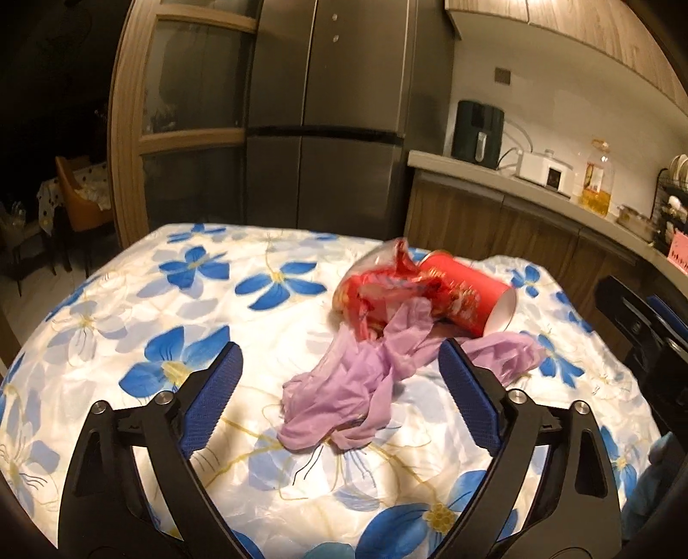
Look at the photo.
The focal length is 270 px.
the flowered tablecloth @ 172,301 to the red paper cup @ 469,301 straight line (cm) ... 27.1
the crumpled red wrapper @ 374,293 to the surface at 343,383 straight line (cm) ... 8.6
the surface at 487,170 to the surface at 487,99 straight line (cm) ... 69.1
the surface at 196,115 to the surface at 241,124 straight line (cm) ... 23.3
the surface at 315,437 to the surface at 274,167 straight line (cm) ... 104.0
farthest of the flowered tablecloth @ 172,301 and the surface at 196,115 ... surface at 196,115
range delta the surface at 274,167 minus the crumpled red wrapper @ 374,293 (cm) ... 77.9
